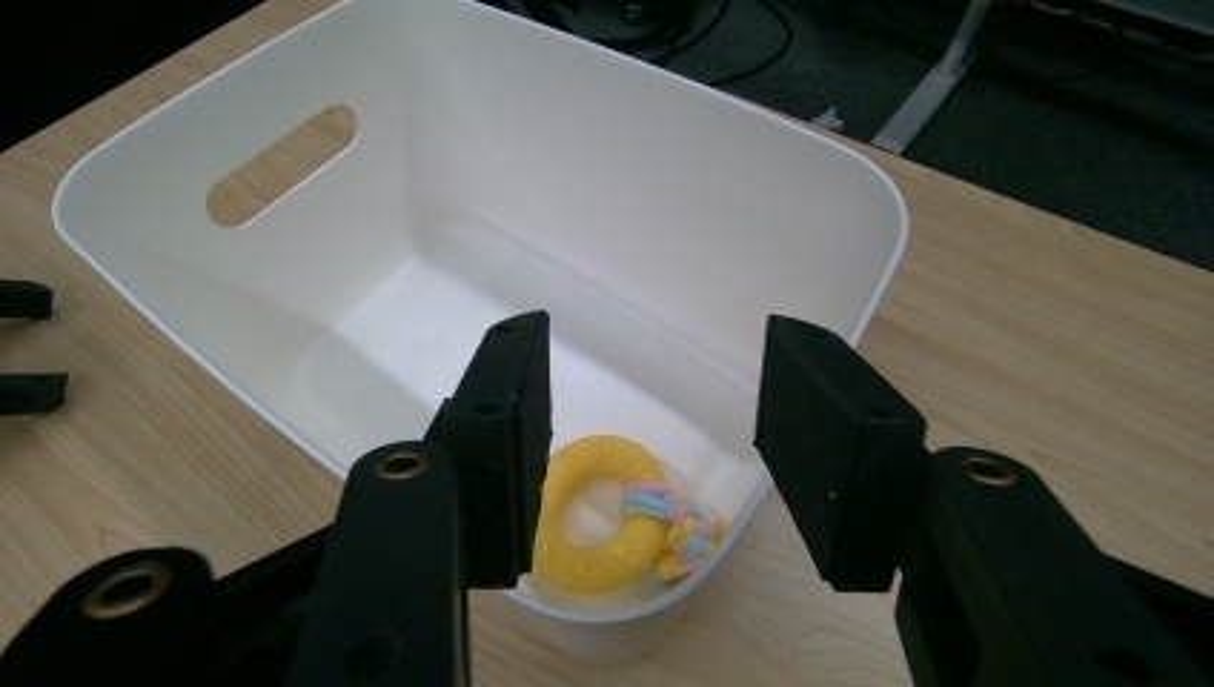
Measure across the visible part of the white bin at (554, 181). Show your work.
Actual span ~ 24.0 cm
Opposite edges: (325, 461), (634, 64)
Apparent span = sqrt((634 - 325)**2 + (461 - 64)**2) = 503 px
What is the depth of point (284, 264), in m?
0.315
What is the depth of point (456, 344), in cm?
34.9
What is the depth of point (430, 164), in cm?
35.0
